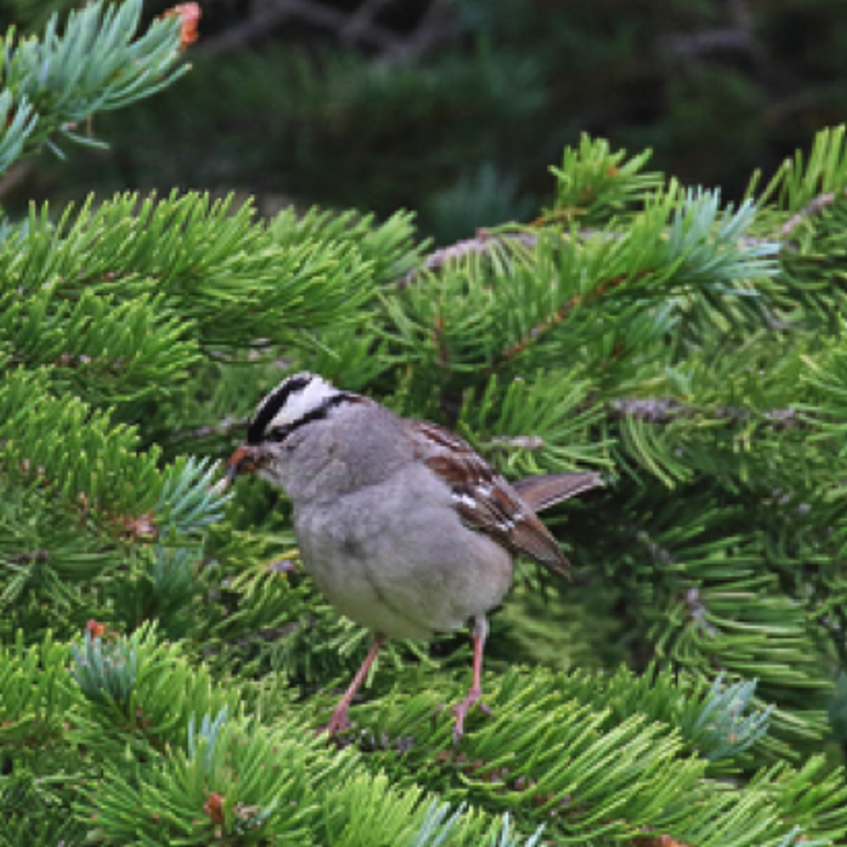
[request] The white-crowned sparrow at (399,517) — depth (m)?
[reply] 0.585 m
